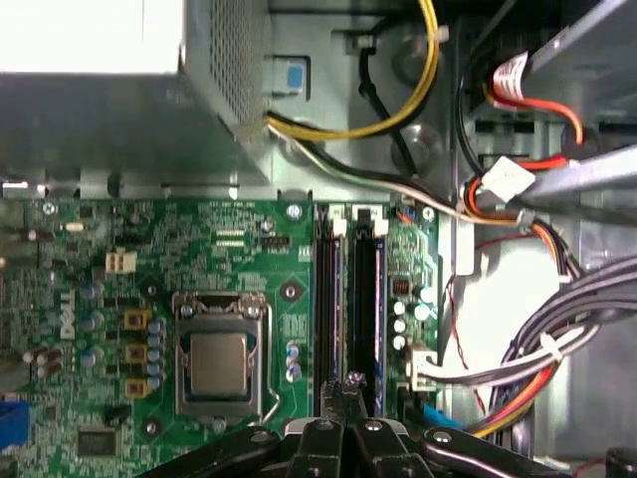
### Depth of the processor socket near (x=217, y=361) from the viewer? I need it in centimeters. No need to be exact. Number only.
21

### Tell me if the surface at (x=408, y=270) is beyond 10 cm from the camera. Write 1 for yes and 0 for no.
1

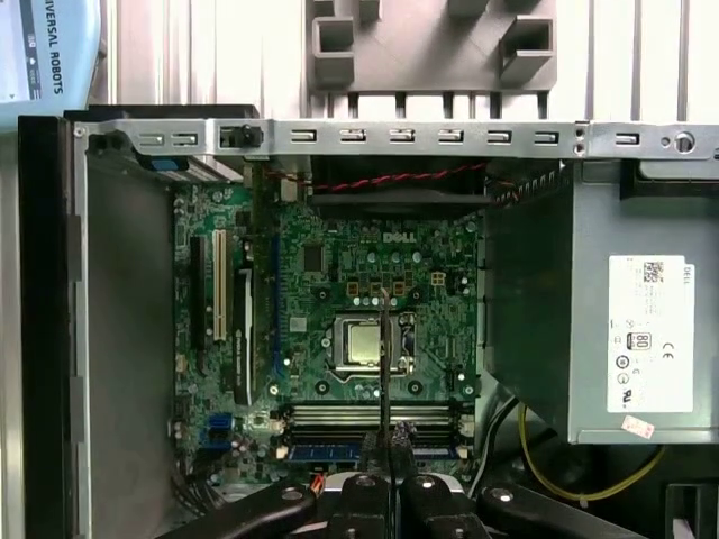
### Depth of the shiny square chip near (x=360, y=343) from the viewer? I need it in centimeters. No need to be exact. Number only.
36

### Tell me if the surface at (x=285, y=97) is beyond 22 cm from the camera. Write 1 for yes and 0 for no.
1

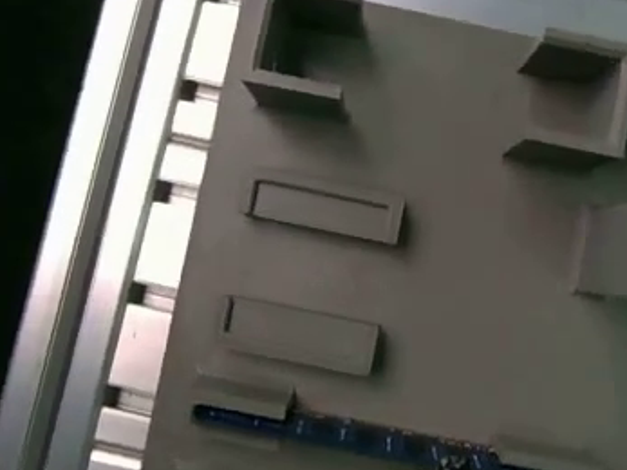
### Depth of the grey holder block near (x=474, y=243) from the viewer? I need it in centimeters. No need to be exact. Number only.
26

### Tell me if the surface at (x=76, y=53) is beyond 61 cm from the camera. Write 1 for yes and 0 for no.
1

